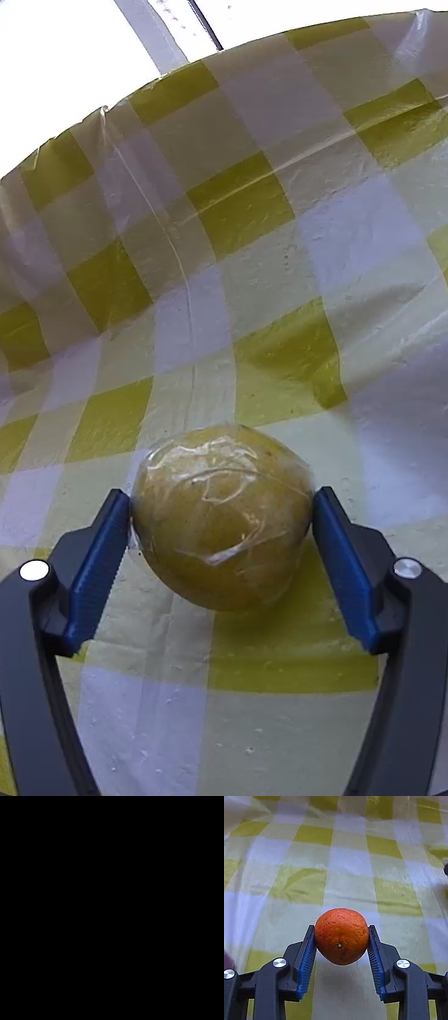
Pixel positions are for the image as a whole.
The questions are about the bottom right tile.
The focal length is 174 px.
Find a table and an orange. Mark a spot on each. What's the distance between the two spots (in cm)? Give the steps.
Table: at (314, 847), depth ≈ 23.9 cm
Orange: at (340, 936), depth ≈ 9.9 cm
Gap across the image ≈ 9.5 cm
Depth gap = 23.9 - 9.9 = 14.0 cm
Straight-line distance = √(gap across the image² + depth gap²) = √(9.5² + 14.0²) = 16.9 cm
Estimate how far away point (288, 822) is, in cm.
28.1
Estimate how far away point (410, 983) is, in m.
0.06
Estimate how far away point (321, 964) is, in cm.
13.0
